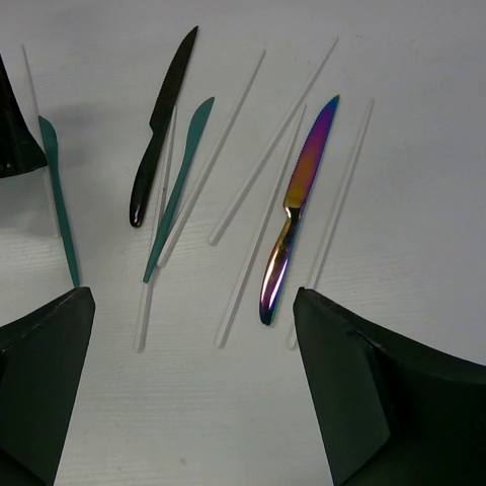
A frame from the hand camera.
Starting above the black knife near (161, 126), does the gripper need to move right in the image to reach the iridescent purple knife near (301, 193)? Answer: Yes.
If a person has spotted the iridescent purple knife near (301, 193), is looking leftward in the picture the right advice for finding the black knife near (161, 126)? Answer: Yes.
